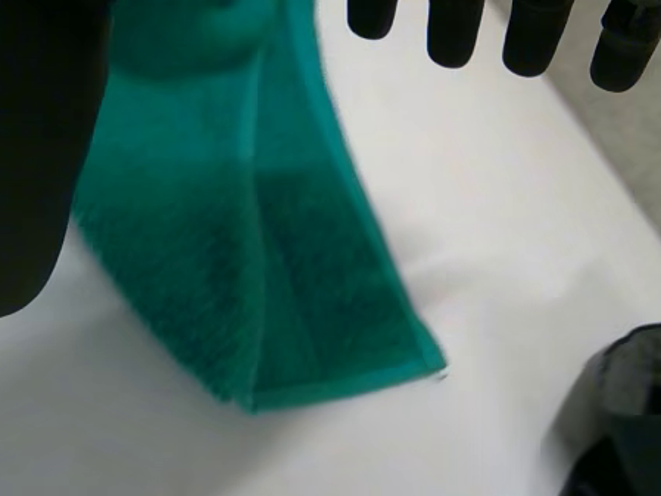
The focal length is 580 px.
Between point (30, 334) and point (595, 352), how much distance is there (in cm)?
31.3

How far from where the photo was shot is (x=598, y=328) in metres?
0.37

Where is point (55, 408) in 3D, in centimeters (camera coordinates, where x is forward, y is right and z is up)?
(15.2, -7.2, -4.2)

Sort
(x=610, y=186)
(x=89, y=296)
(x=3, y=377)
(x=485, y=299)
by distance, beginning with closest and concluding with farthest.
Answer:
(x=3, y=377), (x=89, y=296), (x=485, y=299), (x=610, y=186)

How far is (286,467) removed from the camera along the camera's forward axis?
18.2 centimetres

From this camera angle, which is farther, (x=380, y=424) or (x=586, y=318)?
(x=586, y=318)

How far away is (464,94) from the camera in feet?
1.45

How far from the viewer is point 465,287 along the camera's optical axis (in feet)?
0.98

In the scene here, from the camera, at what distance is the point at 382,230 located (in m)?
0.28

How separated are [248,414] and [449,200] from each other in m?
0.20

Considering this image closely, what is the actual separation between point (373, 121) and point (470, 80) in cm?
17.6

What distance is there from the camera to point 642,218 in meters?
0.58

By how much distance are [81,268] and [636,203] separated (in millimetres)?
578

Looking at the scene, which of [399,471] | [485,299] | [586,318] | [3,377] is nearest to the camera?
[3,377]

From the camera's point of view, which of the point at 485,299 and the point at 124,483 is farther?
the point at 485,299

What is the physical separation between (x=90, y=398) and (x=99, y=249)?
0.05 meters

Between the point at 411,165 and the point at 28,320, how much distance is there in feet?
0.74

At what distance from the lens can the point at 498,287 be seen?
12.58 inches

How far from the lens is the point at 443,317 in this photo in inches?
10.78

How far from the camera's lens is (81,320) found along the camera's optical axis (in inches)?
6.67

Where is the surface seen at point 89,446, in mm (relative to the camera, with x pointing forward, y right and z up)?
(152, -63, -52)

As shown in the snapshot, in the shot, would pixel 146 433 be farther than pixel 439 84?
No

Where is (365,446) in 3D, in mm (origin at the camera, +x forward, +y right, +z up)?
(205, 13, -71)
